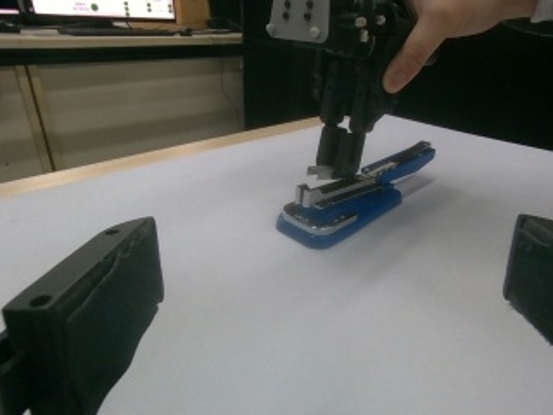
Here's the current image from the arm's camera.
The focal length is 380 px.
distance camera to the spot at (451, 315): 232 mm
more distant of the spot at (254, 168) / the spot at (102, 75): the spot at (102, 75)
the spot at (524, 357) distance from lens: 204 mm
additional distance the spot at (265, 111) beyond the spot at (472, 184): 1083 mm
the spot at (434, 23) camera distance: 241 mm
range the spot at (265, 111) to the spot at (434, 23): 1298 mm
